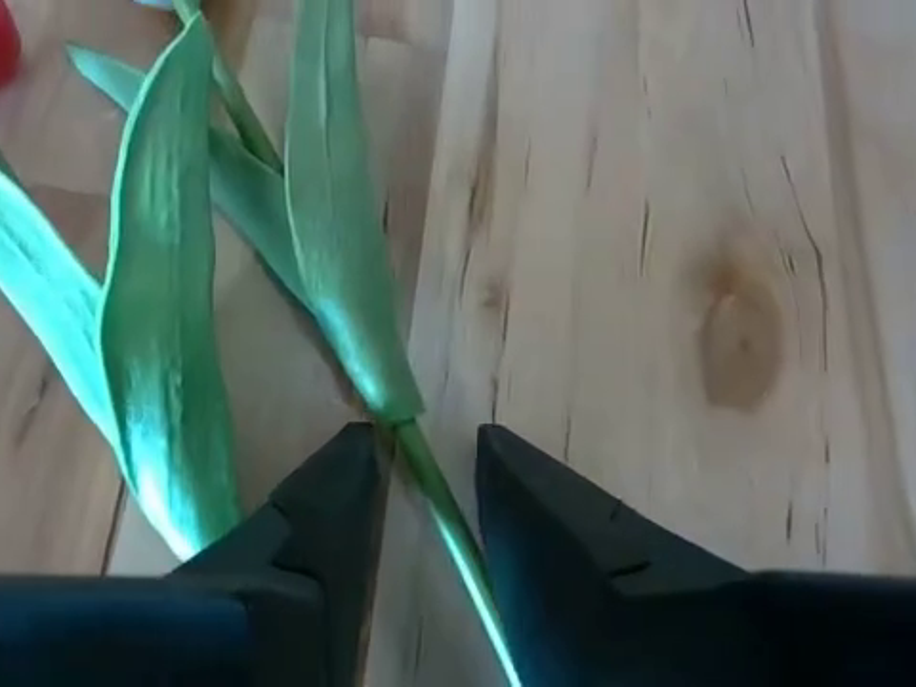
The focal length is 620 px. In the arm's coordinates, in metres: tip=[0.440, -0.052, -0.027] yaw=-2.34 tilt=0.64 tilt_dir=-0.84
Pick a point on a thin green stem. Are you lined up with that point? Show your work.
Thin green stem: at (441, 500)
Going straight down, the gripper lands at: (431, 456)
Offset right in the image ≈ -0.001 m
Offset up in the image ≈ -0.009 m
Image right, in the arm's axes = (cos(yaw), sin(yaw)) = (cos(-2.34), sin(-2.34)) = (-0.696, -0.718)
Image up, in the arm's axes = (-sin(yaw), cos(yaw)) = (0.718, -0.696)
Move = offset right · image right + offset up · image up = -0.001 · (-0.696, -0.718) + (-0.009) · (0.718, -0.696) = (-0.006, 0.007) m
New position = tip + move = (0.440, -0.052) + (-0.006, 0.007) = (0.434, -0.045) m
Distance to move = √((-0.006)² + 0.007²) = 0.009 m
Lined up (within 0.02 m)? 0.009 < 0.02, so yes
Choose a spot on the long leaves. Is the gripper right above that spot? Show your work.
Long leaves: at (163, 325)
Going straight down, the gripper lands at: (431, 456)
Offset right in the image ≈ -0.041 m
Offset up in the image ≈ 0.015 m
Image right, in the arm's axes = (cos(yaw), sin(yaw)) = (cos(-2.34), sin(-2.34)) = (-0.696, -0.718)
Image up, in the arm's axes = (-sin(yaw), cos(yaw)) = (0.718, -0.696)
Move = offset right · image right + offset up · image up = -0.041 · (-0.696, -0.718) + 0.015 · (0.718, -0.696) = (0.039, 0.019) m
New position = tip + move = (0.440, -0.052) + (0.039, 0.019) = (0.479, -0.033) m
Distance to move = √(0.039² + 0.019²) = 0.043 m
Lined up (within 0.02 m)? 0.043 ≥ 0.02, so no
